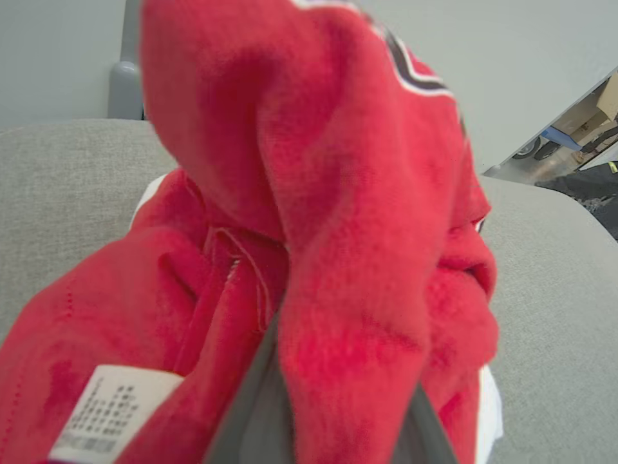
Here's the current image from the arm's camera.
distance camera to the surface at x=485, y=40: 54.2 centimeters.
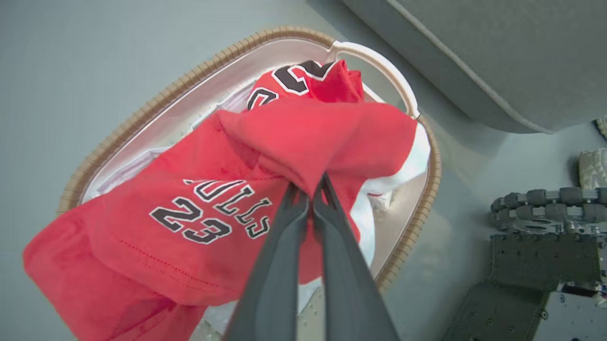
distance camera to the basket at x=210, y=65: 19.8 centimeters.
